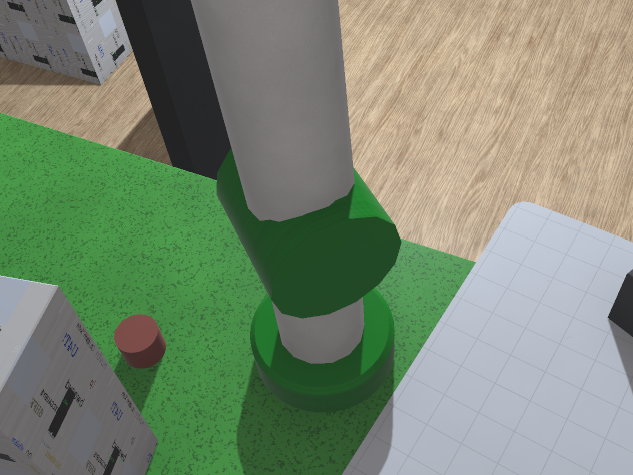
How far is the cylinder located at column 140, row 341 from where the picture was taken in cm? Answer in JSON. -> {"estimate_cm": 52.3}
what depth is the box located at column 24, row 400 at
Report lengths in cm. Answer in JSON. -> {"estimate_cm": 33.5}
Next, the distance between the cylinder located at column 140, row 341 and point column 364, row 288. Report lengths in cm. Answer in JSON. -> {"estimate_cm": 19.6}
